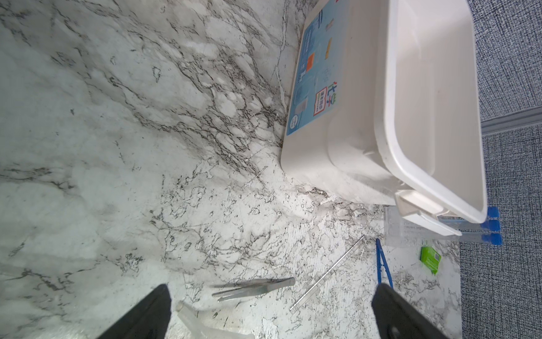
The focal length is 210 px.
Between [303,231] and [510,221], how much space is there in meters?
0.75

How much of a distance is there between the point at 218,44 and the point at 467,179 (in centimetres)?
36.7

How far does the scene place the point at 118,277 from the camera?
18.7 centimetres

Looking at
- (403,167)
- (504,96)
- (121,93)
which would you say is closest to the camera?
(403,167)

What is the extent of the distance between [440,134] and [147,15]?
416 mm

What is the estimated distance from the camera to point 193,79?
0.831ft

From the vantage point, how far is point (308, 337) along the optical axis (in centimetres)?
29.0

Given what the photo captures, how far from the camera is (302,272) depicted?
0.987 feet

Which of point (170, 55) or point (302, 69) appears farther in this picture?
point (302, 69)

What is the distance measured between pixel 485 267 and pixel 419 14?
728 millimetres

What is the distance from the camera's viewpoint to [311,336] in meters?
0.29

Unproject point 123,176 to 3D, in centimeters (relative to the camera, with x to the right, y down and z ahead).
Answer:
(-14.3, 0.7, 20.1)

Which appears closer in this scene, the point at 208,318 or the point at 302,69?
the point at 208,318

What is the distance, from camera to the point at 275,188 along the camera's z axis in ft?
0.97

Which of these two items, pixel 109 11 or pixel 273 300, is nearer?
pixel 109 11

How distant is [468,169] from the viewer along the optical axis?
0.28 m

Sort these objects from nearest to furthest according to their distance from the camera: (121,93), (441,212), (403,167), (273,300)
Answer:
(403,167)
(121,93)
(441,212)
(273,300)

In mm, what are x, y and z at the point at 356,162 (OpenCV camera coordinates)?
(79, -5, 192)

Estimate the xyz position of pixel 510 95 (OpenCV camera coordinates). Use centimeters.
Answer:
(71.8, -20.8, 62.9)

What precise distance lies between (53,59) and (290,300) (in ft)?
1.16

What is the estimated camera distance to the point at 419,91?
1.162 ft

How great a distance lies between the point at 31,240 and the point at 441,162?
0.47m

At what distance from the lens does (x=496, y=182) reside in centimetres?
67.9
